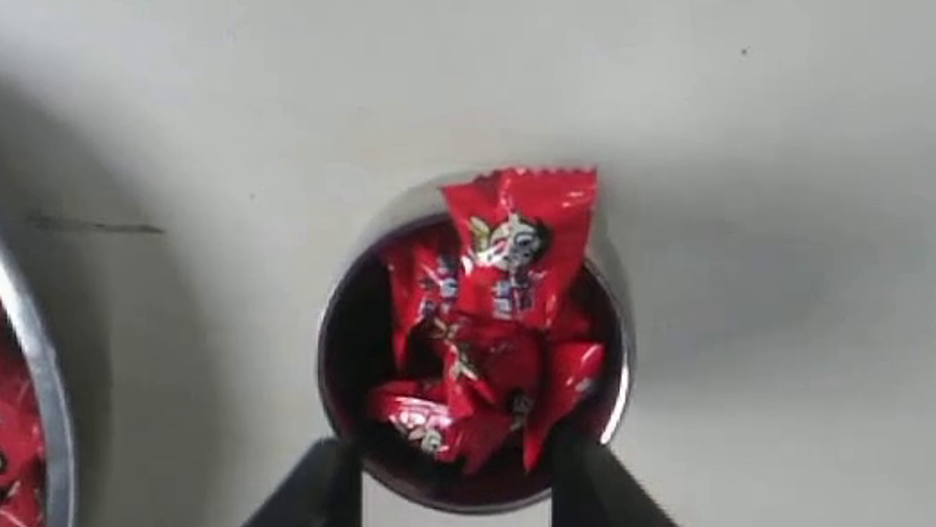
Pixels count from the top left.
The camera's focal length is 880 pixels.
Q: Grasp planning: width of the red candy @ (x=523, y=222)?
A: The width of the red candy @ (x=523, y=222) is 2.3 cm.
Q: Which is farther away in this picture, the small steel cup @ (x=354, y=351) or the red candy @ (x=523, y=222)?
A: Comparing the small steel cup @ (x=354, y=351) with the red candy @ (x=523, y=222), the object at greater depth is the small steel cup.
